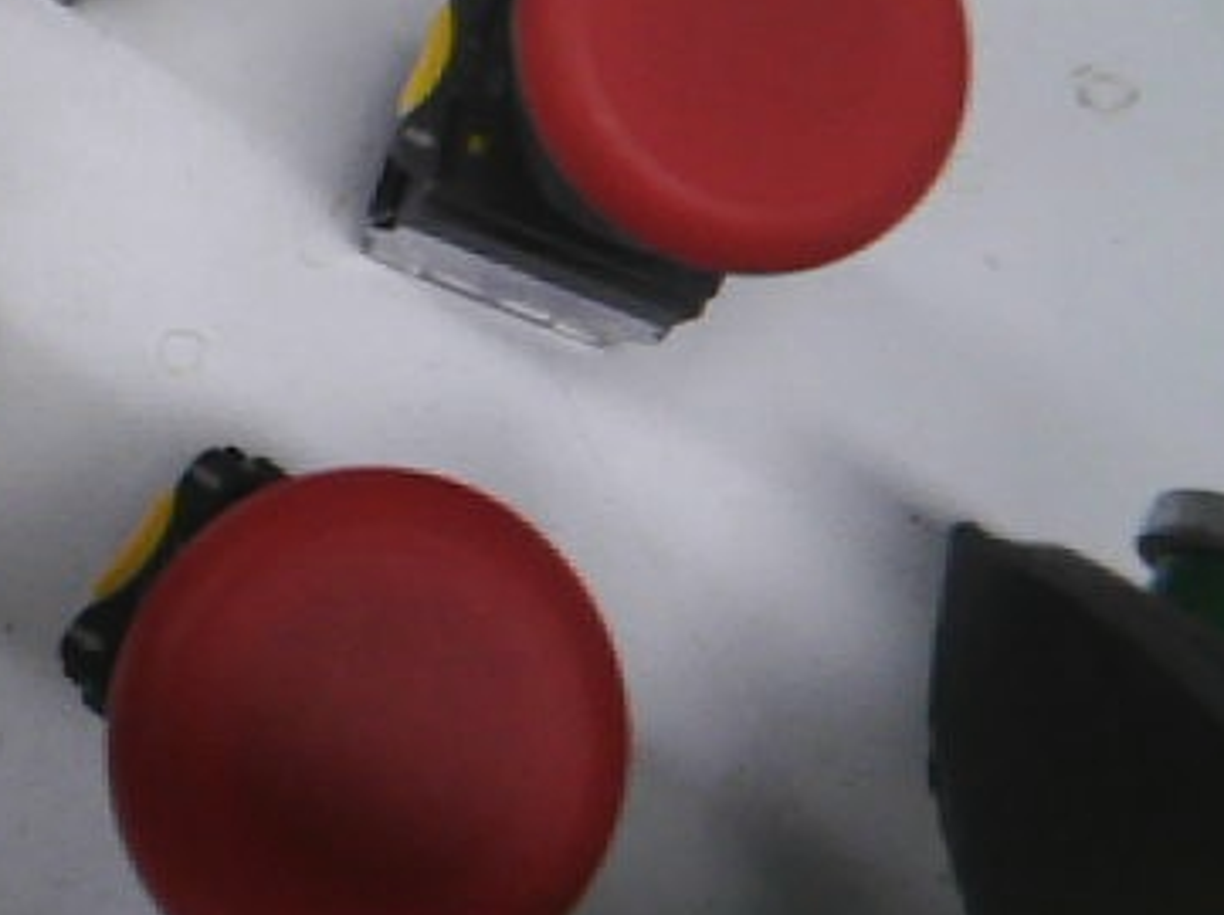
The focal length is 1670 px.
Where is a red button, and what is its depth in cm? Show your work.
Position in the image: (367, 709)
Opposite edges: (110, 740), (625, 740)
Apparent size = 625 − 110 = 515 px
Physical size ≈ 3.8 cm
Distance = focal length × physical size / apparent size = 1670 × 3.8 / 515 = 12.3 cm
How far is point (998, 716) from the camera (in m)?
0.109
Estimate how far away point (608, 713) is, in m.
0.126
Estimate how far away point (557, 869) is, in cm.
12.2
